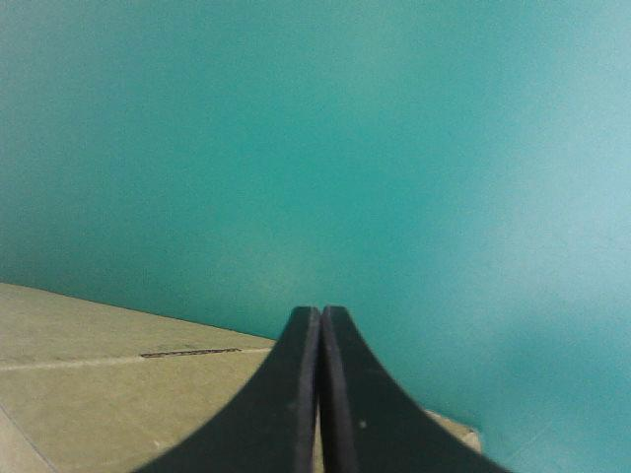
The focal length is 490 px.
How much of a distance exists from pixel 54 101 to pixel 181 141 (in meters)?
0.18

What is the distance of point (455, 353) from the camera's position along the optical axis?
254 millimetres

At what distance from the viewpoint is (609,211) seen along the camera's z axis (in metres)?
0.23

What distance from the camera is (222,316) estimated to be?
332 millimetres

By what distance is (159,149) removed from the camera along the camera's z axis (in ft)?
1.29

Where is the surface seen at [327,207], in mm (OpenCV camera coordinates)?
(8, -4, 306)

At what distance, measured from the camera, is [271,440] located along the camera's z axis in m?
0.07

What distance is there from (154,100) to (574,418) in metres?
0.36

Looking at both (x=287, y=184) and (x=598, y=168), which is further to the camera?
(x=287, y=184)

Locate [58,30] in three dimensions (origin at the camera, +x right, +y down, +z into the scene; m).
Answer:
(-0.258, -0.185, 0.496)

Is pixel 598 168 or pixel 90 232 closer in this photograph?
pixel 598 168

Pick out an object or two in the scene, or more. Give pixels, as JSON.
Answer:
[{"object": "cover", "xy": [158, 393]}]

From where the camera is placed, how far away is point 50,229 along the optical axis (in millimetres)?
444

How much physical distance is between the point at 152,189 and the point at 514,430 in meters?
0.30

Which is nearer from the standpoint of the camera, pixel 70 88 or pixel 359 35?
pixel 359 35

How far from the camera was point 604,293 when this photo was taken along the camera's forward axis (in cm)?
22.5

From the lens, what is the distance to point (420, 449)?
65mm

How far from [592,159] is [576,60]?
0.171 ft
